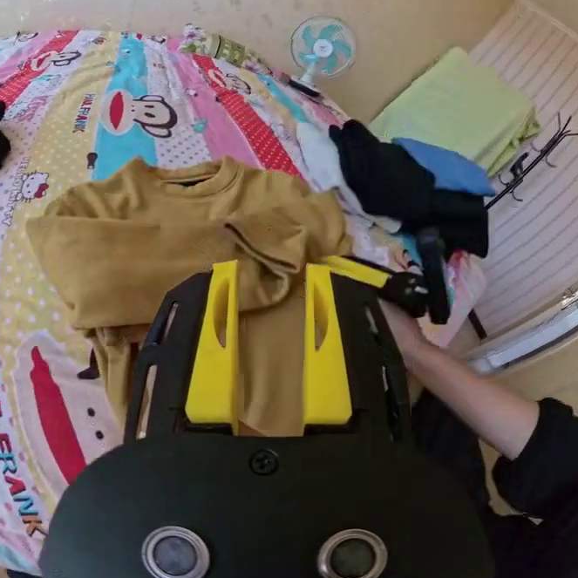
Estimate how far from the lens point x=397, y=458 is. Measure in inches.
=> About 1.9 inches
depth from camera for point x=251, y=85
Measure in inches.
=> About 31.1 inches
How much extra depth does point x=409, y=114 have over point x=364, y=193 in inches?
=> About 42.1 inches
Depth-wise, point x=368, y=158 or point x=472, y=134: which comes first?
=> Point x=368, y=158
